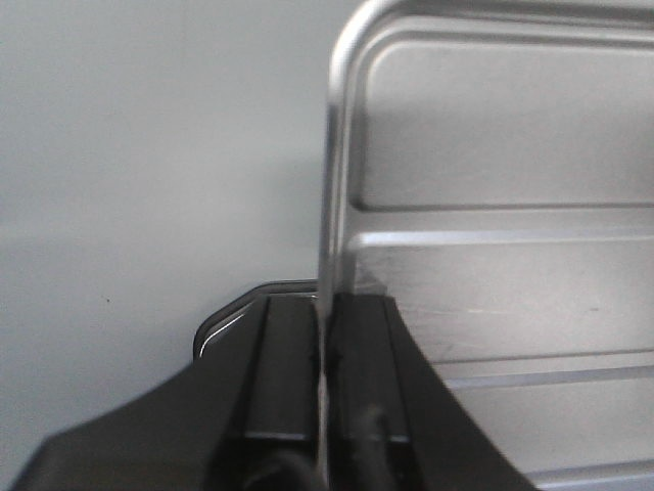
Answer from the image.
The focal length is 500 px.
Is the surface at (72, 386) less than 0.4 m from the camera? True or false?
False.
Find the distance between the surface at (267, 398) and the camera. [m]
0.08 m.
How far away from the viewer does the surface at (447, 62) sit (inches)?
4 in.
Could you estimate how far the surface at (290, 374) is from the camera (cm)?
9 cm.
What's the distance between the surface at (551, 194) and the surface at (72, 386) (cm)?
96 cm.
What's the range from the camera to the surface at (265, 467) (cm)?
7 cm.
